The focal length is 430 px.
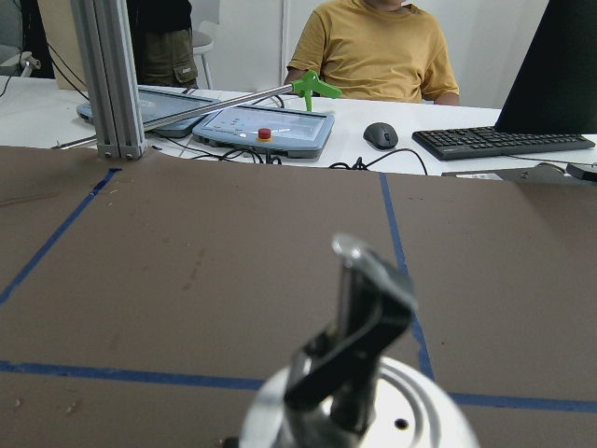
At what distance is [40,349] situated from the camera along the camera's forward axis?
1.195ft

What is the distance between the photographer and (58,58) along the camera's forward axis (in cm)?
120.6

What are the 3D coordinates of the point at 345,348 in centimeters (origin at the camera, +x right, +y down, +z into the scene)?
(1.9, 5.2, 18.0)

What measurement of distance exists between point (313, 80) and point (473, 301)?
81.2 cm

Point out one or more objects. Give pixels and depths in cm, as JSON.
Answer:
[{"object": "aluminium post", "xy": [112, 85], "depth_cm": 59.0}, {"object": "seated person", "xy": [378, 47], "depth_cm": 143.7}]

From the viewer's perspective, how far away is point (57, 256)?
0.47 meters

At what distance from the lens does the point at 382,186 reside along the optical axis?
64.2 centimetres

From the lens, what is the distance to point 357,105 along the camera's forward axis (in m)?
1.25

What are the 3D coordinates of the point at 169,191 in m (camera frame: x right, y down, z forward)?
(-0.179, -0.042, 0.593)

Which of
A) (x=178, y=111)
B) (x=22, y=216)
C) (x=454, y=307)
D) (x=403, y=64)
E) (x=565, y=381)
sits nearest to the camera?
(x=565, y=381)

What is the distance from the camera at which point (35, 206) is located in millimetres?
544

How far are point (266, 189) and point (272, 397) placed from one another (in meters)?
0.42

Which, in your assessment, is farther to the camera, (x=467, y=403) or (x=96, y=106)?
(x=96, y=106)

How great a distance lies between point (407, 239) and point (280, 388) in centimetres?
35.2

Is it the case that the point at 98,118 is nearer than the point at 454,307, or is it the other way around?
the point at 454,307

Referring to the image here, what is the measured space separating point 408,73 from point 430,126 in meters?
0.39

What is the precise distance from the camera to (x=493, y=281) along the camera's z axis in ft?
1.55

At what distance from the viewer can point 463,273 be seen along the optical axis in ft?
1.58
